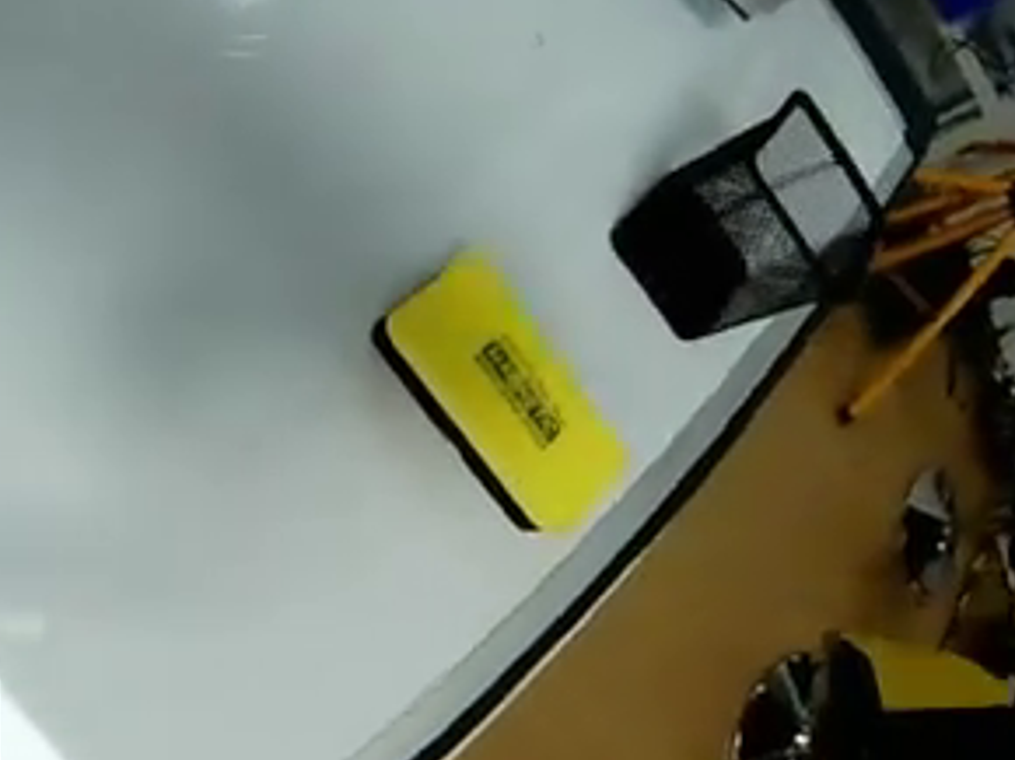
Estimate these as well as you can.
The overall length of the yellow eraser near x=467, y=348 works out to 10.9 centimeters.
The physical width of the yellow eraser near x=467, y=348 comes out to 5.3 centimeters.
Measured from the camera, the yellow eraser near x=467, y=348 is 27.4 centimeters away.
